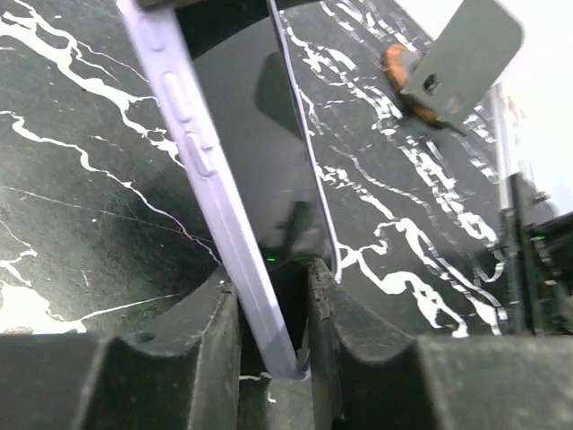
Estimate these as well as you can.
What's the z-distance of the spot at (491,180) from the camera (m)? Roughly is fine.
0.37 metres

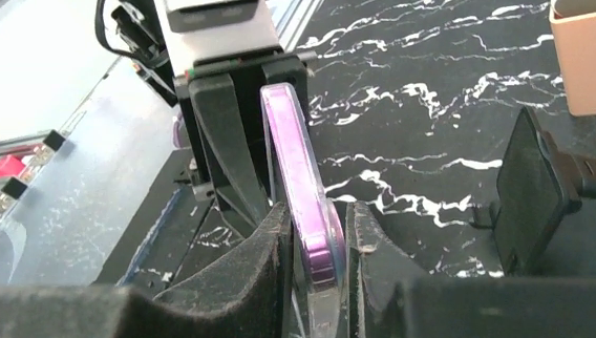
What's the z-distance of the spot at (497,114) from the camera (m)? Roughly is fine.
0.36 metres

